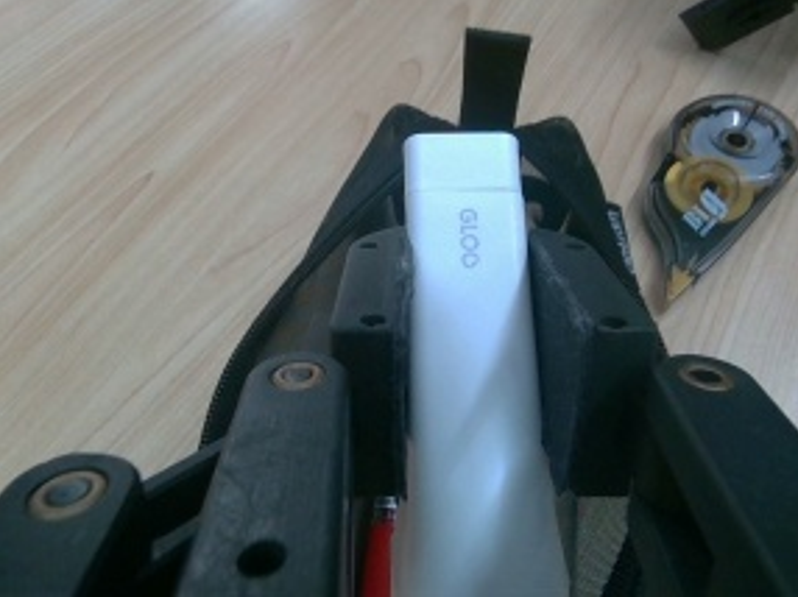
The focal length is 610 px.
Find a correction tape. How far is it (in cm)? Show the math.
Location: (732, 140)
Edge pixels: (664, 154), (745, 226)
Span in pixels = √((745 - 664)² + (226 - 154)²) = 108 px
True span ≈ 4.1 cm
Depth = focal length · true span / span in pixels = 610 · 4.1 / 108 = 23.2 cm
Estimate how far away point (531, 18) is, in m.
0.302
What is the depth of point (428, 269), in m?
0.099
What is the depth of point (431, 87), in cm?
27.9
